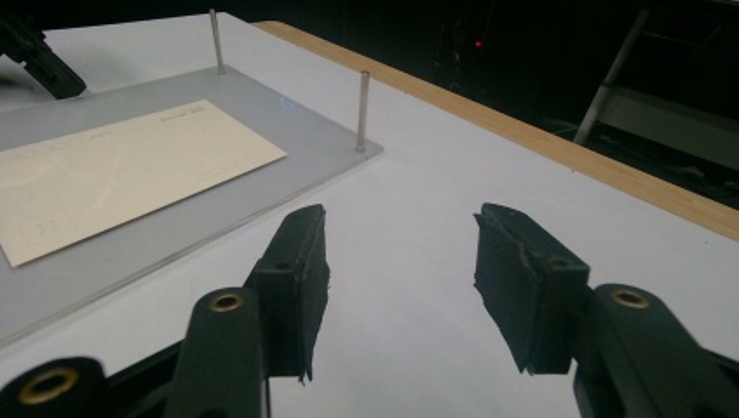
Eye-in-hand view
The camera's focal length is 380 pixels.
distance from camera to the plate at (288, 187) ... 28.3cm.
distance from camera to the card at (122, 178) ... 26.8cm.
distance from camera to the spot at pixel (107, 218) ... 23.7cm.
